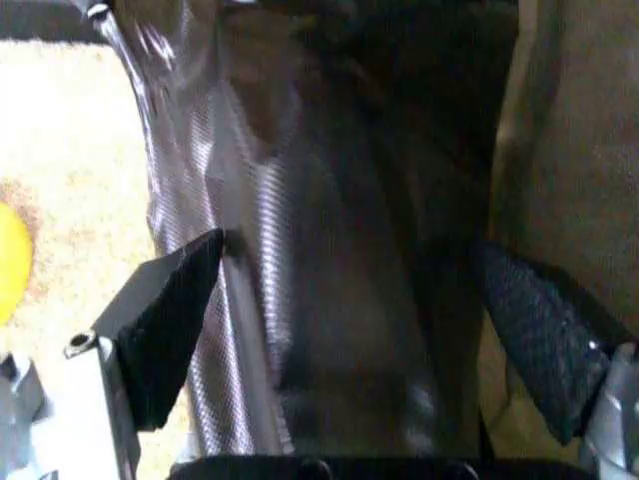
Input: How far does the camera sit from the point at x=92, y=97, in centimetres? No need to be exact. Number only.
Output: 37
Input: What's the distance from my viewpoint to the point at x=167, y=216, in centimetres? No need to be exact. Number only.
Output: 15
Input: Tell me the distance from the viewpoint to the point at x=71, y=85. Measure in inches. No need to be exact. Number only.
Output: 15
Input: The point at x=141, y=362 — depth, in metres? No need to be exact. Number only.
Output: 0.08
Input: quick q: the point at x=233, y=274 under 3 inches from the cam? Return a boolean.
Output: False
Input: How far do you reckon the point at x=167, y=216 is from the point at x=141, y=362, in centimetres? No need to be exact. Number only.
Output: 8
